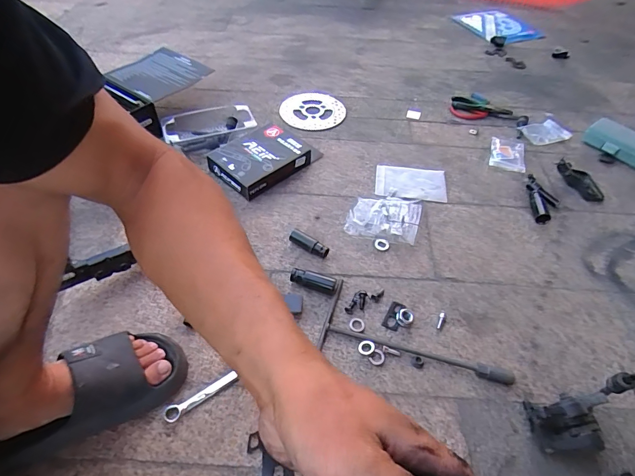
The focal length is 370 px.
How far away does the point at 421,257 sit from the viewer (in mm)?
685

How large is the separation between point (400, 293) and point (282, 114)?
0.560 meters

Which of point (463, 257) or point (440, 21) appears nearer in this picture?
point (463, 257)

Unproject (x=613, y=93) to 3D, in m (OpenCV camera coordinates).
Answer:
(0.905, -0.441, 1.135)

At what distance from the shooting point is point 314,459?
17.6 centimetres

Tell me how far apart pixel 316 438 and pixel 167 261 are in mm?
152

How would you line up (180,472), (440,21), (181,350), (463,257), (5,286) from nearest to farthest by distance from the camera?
(5,286)
(180,472)
(181,350)
(463,257)
(440,21)

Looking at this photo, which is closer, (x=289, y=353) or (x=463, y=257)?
(x=289, y=353)

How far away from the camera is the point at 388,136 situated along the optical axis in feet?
2.998

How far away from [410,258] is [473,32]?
1133mm

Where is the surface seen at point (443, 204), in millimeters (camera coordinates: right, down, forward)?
(261, -70, 771)

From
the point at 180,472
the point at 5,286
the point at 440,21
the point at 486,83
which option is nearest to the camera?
the point at 5,286

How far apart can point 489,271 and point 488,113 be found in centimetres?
51.6

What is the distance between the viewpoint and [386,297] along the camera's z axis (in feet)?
2.050

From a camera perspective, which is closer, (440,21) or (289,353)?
(289,353)

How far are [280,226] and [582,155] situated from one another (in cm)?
75.0

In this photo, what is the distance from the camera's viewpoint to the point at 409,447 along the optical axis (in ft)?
0.621

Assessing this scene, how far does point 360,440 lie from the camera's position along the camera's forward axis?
17.5 cm

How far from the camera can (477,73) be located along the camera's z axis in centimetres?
113.7

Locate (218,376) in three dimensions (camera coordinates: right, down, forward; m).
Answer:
(-0.143, 0.200, 0.534)

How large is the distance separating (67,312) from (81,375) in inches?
6.76

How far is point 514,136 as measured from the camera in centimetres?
92.5

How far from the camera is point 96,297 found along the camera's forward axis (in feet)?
2.005
